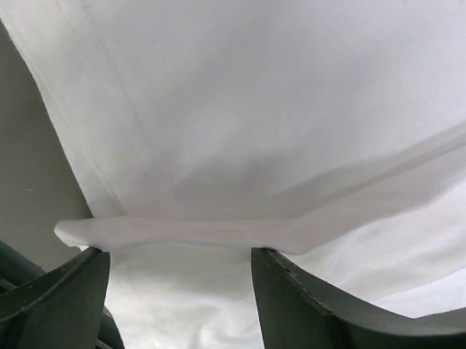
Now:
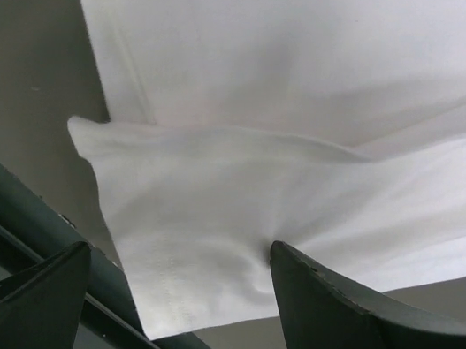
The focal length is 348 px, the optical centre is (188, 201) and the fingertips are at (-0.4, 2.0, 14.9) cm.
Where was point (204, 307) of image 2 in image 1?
out of view
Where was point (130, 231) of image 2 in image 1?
[118, 296]
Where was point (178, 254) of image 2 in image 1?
[159, 313]
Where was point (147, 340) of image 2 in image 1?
out of view
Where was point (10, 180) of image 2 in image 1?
[16, 252]
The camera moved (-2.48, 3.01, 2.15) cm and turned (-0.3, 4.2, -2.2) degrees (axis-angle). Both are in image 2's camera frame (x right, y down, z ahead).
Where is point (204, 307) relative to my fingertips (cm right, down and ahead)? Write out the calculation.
In image 1: out of view, so can't triangulate
Estimated depth ≈ 17.1 cm
Right of the camera = (x − centre x) × depth ÷ focal length = (204 − 188) × 17.1 ÷ 348 = 0.8 cm
Down from the camera = (y − centre y) × depth ÷ focal length = (307 − 201) × 17.1 ÷ 348 = 5.2 cm
Offset = (right, down, depth) − fingertips = (0.8, 5.2, 17.1) − (-0.4, 2.0, 14.9) = (1.2, 3.2, 2.2) cm
Would the fingertips close on that exact spot? no
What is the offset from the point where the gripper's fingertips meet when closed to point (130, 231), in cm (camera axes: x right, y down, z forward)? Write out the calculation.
In image 1: (118, 296)
Lens distortion: small
Without the rotation = (118, 296) rotated by (0.3, -4.2, 2.2) degrees = (87, 292)
Shift in y = 292 − 231 = 61 px
Pixels from centre = 292 − 201 = 91 px
Depth = (focal length × move down − pixels from centre × move ahead) ÷ shift = (348 × 3.01 − 91 × 2.15) ÷ 61 = (1047.48 − 195.65) ÷ 61 = 851.83 ÷ 61 = 14.0 cm
Right of the camera = (x − centre x) × depth ÷ focal length = (130 − 188) × 14.0 ÷ 348 = -2.3 cm
Down from the camera = (y − centre y) × depth ÷ focal length = (231 − 201) × 14.0 ÷ 348 = 1.2 cm
Offset = (right, down, depth) − fingertips = (-2.3, 1.2, 14.0) − (-0.4, 2.0, 14.9) = (-1.9, -0.8, -0.9) cm
Would the fingertips close on that exact spot? maybe
